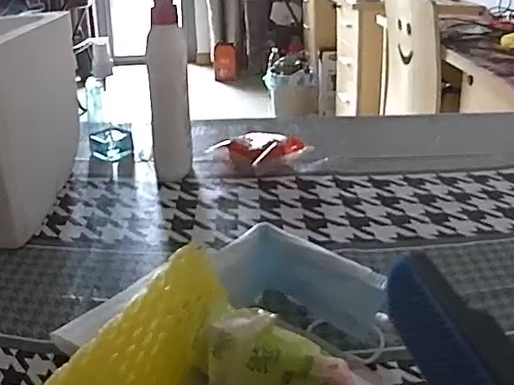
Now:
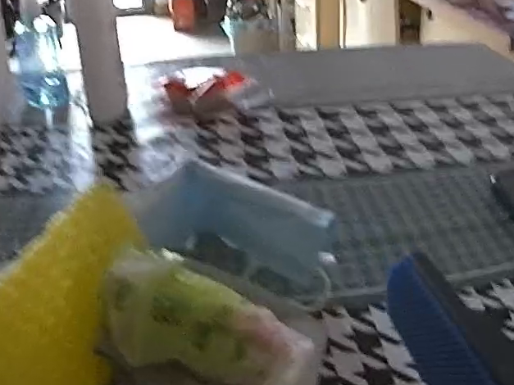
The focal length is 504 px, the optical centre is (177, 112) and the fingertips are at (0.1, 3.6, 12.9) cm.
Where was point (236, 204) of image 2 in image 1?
[305, 266]
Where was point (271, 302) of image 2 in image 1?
[340, 354]
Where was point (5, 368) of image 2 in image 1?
out of view
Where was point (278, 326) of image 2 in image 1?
[350, 375]
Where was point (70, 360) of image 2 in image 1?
out of view
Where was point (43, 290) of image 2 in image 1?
[139, 339]
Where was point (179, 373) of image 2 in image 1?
out of view
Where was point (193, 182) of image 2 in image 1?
[266, 244]
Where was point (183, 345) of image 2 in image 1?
out of view
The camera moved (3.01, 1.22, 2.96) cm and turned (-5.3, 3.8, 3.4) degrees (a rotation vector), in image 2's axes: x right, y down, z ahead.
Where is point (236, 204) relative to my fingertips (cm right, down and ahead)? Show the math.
In image 1: (305, 266)
Lens distortion: too large to triangulate
Depth by eye ≈ 26.8 cm
Right of the camera = (x - centre x) · depth / focal length = (236 - 177) · 26.8 / 504 = 3.1 cm
Down from the camera = (y - centre y) · depth / focal length = (204 - 112) · 26.8 / 504 = 4.9 cm
From the fingertips = (right, down, depth) - fingertips = (3.1, 4.9, 26.8) - (0.1, 3.6, 12.9) = (3.0, 1.3, 13.9) cm
Would closing now pinch that exact spot? no
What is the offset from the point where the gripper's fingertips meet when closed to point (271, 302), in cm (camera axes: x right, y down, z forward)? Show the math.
In image 1: (340, 354)
Lens distortion: too large to triangulate
Depth by eye ≈ 22.6 cm
Right of the camera ≈ 4.5 cm
Down from the camera ≈ 9.1 cm
From the fingertips = (right, down, depth) - fingertips = (4.5, 9.1, 22.6) - (0.1, 3.6, 12.9) = (4.4, 5.5, 9.7) cm
Would closing now pinch that exact spot? no
